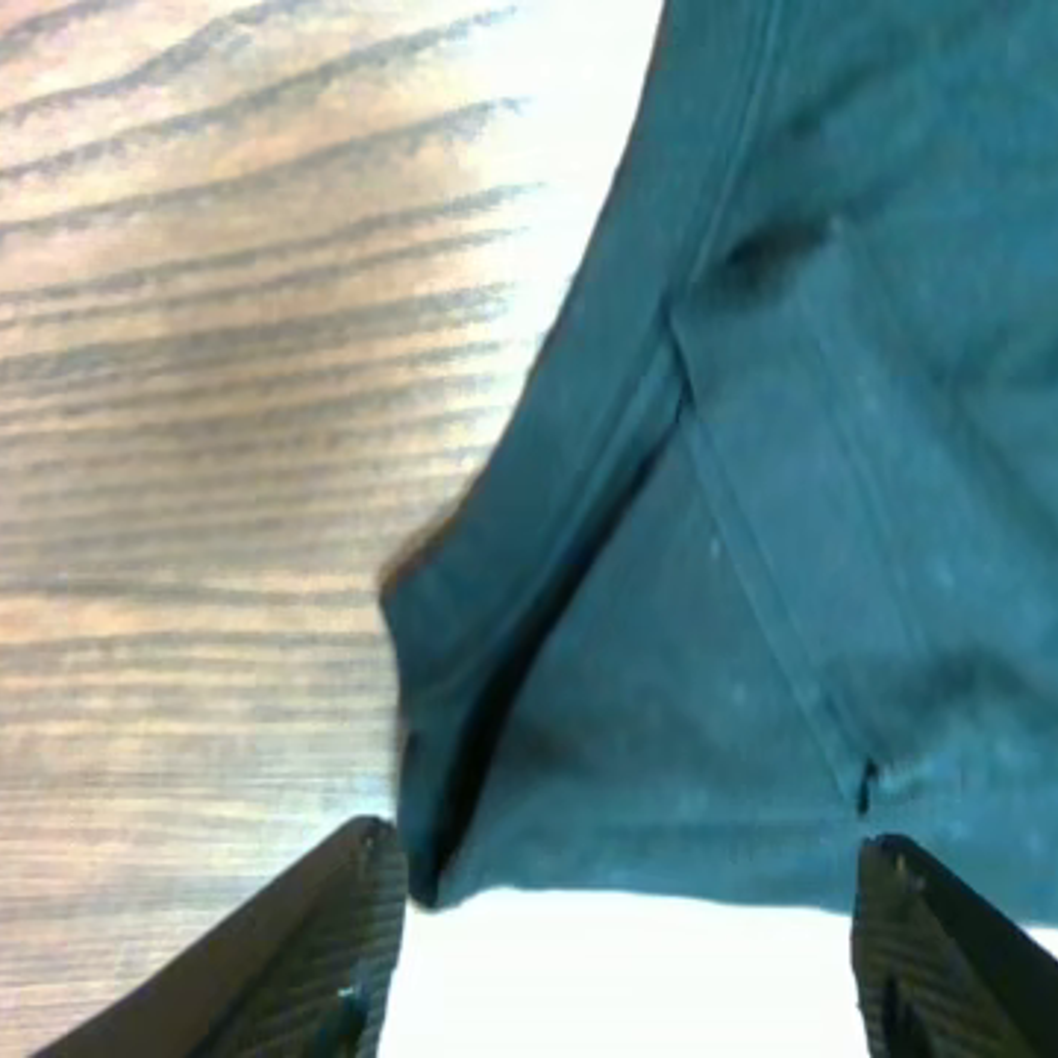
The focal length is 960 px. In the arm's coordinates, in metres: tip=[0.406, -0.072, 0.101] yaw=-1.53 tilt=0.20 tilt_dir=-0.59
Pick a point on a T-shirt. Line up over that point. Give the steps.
T-shirt: pixel (1006, 539)
Spot straight below the gripper: (569, 543)
Error right in the image ~ 0.096 m
Error up in the image ~ -0.002 m
Image right, in the arm's axes = (cos(yaw), sin(yaw)) = (cos(-1.53), sin(-1.53)) = (0.041, -0.999)
Image up, in the arm's axes = (-sin(yaw), cos(yaw)) = (0.999, 0.041)
Move = error right * image right + error up * image up = 0.096 * (0.041, -0.999) + (-0.002) * (0.999, 0.041) = (0.002, -0.096) m
Target = tip + move = (0.406, -0.072) + (0.002, -0.096) = (0.408, -0.168) m
Length of the move = sqrt(0.002**2 + (-0.096)**2) = 0.096 m
Lined up already (within 0.02 m)? 0.096 >= 0.02, so no
